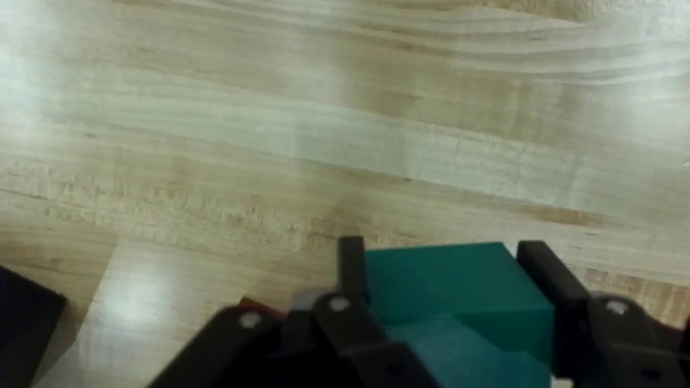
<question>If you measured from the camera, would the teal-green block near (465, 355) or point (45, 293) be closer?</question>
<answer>the teal-green block near (465, 355)</answer>
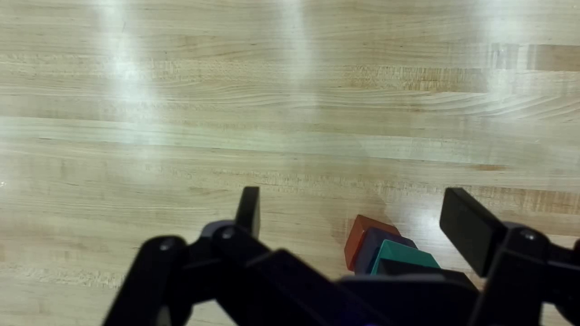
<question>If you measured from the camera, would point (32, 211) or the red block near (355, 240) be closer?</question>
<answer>the red block near (355, 240)</answer>
